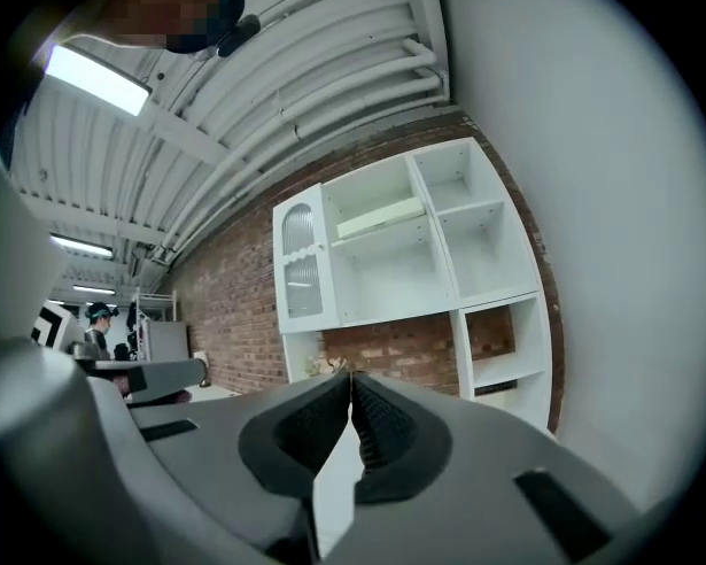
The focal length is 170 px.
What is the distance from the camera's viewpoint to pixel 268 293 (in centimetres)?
123.2

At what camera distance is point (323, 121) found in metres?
0.902

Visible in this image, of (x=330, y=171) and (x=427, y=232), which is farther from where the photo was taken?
(x=330, y=171)

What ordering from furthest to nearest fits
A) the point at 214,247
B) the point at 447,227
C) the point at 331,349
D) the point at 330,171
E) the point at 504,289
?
the point at 214,247 → the point at 330,171 → the point at 331,349 → the point at 447,227 → the point at 504,289

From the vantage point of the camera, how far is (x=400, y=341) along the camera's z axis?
830 millimetres

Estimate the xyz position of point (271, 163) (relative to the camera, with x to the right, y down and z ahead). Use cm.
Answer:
(-68.6, -100.2, 121.6)

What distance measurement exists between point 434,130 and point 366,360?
1.571 m

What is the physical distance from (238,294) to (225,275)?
333mm

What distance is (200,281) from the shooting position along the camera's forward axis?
5.729 ft

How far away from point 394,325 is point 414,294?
0.649ft

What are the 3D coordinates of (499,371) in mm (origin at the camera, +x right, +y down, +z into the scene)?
(496, 301, 444)

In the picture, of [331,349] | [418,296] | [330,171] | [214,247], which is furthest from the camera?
[214,247]

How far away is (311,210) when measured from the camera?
0.734 metres

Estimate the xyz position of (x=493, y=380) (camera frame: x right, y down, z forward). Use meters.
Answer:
(0.433, 0.304, 0.408)

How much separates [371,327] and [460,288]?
1.573 feet

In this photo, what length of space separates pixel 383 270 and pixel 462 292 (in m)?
0.376

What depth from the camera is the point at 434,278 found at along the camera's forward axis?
0.742m

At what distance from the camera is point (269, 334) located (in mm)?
1183

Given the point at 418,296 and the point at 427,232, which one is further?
the point at 418,296

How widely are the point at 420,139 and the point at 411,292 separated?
106.5 cm

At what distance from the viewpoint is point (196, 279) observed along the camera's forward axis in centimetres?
180.3

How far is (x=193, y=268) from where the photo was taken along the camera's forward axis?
190.1 cm
